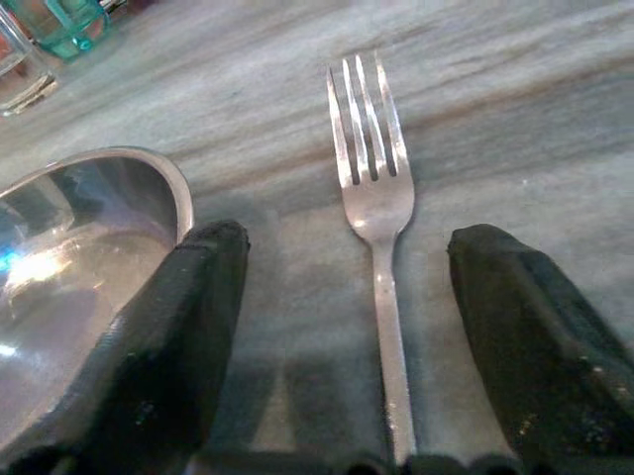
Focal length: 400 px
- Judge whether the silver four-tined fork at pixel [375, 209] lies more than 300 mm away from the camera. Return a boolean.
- false
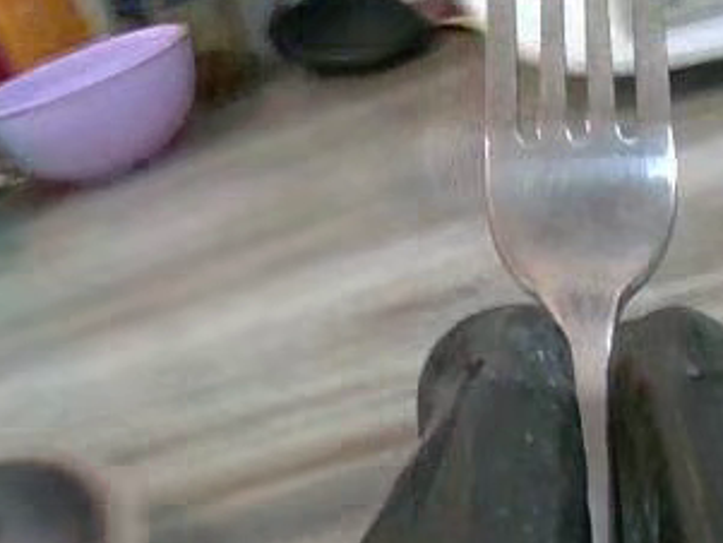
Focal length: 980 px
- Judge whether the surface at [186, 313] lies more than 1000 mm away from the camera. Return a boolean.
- false
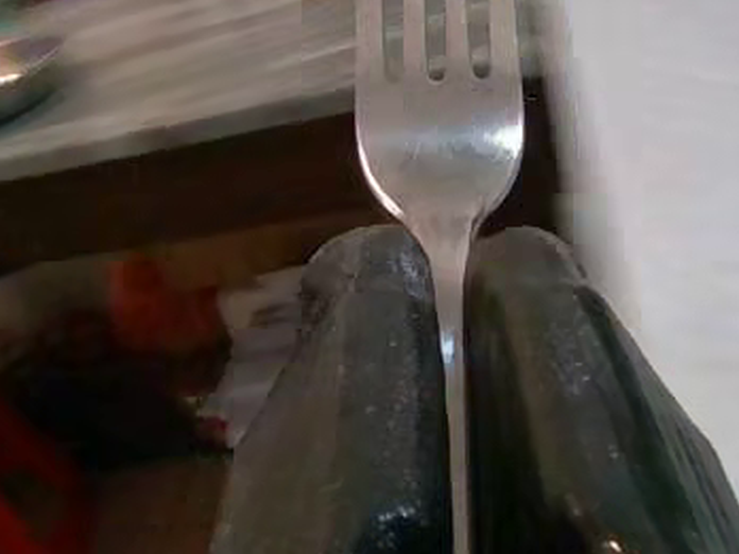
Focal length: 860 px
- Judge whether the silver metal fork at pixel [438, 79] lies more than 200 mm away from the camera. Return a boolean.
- false
